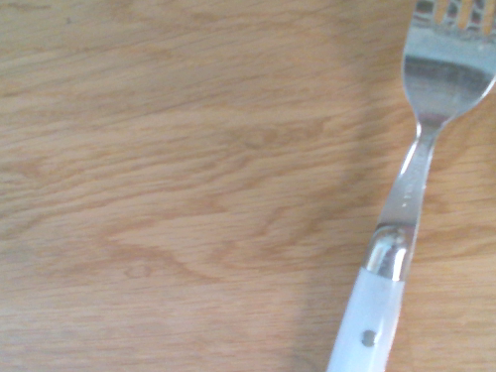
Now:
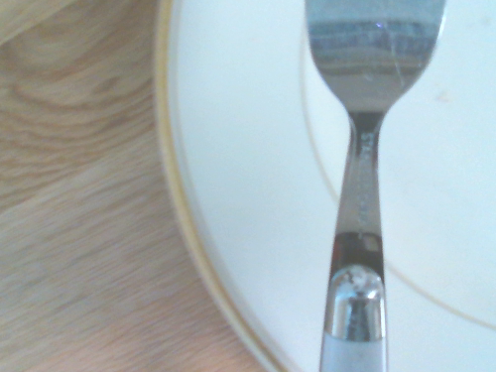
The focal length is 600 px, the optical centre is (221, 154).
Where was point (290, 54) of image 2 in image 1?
out of view
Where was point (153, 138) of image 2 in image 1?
out of view
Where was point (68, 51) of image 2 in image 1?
out of view
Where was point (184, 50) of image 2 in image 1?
out of view
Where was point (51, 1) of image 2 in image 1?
out of view
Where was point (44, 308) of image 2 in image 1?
out of view
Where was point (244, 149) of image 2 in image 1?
out of view
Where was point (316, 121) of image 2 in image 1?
out of view
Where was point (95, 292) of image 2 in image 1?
out of view
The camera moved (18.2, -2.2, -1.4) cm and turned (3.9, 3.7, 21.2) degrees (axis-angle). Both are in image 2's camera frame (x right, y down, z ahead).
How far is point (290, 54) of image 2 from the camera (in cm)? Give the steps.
Same point in image 1: out of view, so can't triangulate
Depth ≈ 17.9 cm
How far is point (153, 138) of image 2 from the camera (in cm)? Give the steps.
Same point in image 1: out of view, so can't triangulate
Depth ≈ 20.0 cm
